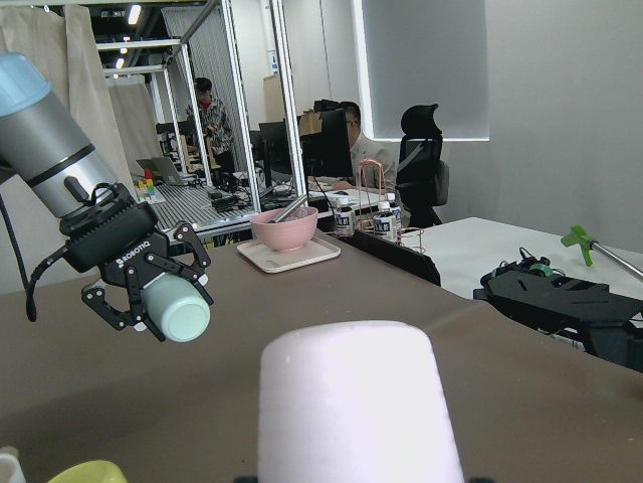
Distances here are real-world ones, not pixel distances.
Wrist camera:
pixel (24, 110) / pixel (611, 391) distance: 70.6 cm
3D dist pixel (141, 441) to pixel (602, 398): 56.8 cm
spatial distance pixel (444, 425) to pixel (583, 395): 54.1 cm
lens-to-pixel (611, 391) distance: 56.4 cm
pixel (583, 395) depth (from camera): 56.3 cm
